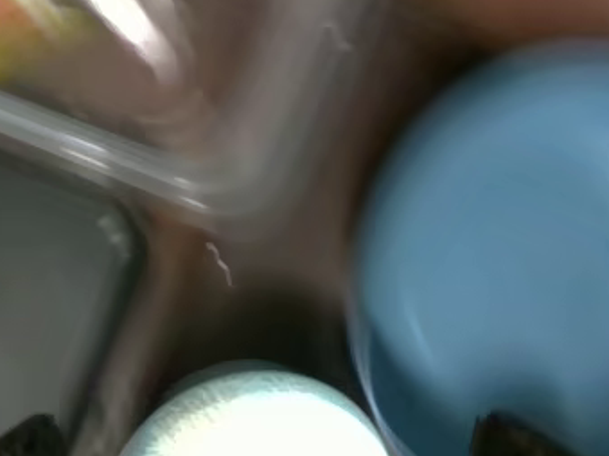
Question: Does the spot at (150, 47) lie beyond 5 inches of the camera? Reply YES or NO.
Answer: YES

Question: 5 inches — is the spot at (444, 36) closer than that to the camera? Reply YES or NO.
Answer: NO

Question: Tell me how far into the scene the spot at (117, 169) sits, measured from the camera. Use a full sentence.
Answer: In camera coordinates, the spot at (117, 169) has a depth of 9.7 inches.

